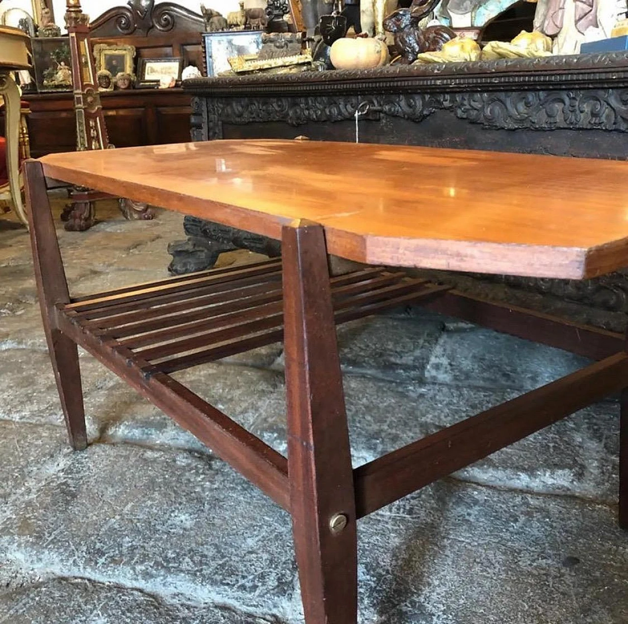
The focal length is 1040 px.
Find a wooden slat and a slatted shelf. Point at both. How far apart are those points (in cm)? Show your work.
Wooden slat: at (199, 300), depth ≈ 198.6 cm
Slatted shelf: at (223, 313), depth ≈ 194.4 cm
Difference across the image ≈ 5.4 cm
Depth difference = 198.6 − 194.4 = 4.2 cm
Total distance = √(difference across the image² + depth difference²) = √(5.4² + 4.2²) = 6.8 cm
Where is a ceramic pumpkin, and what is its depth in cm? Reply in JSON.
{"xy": [358, 53], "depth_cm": 266.5}
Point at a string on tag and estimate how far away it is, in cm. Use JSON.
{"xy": [359, 114], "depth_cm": 260.1}
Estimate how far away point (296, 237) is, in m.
1.42
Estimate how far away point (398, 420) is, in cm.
216.2
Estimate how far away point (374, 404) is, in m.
2.23
